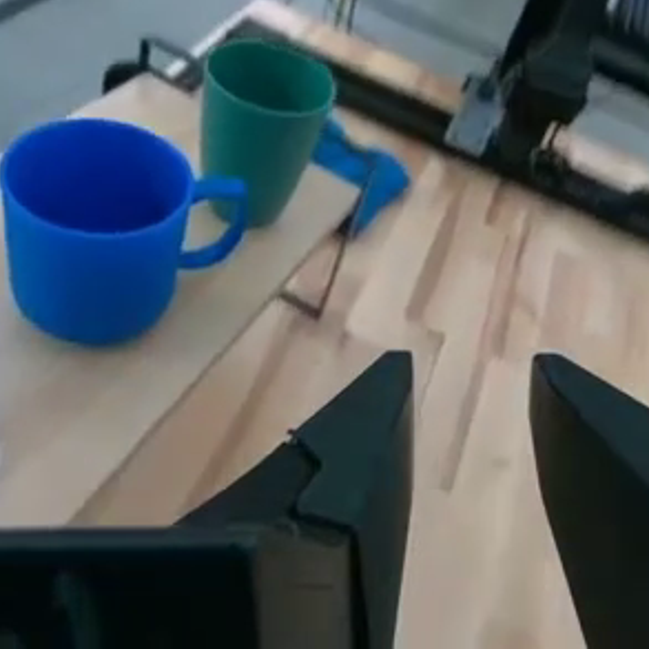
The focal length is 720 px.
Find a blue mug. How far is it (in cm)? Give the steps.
Position in the image: (100, 187)
Opposite edges: (121, 122), (121, 342)
Span in the image = 342 - 122 = 220 px
Physical span ~ 11.5 cm
Depth = focal length * physical span / span in the image = 720 * 11.5 / 220 = 37.6 cm
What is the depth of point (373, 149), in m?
0.851
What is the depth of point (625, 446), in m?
0.074
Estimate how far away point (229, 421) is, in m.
0.561
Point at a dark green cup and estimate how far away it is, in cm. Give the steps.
Position in the image: (282, 85)
Opposite edges: (204, 108), (310, 154)
Span in the image = sqrt((310 - 204)**2 + (154 - 108)**2) = 116 px
Physical span ~ 7.0 cm
Depth = focal length * physical span / span in the image = 720 * 7.0 / 116 = 43.4 cm
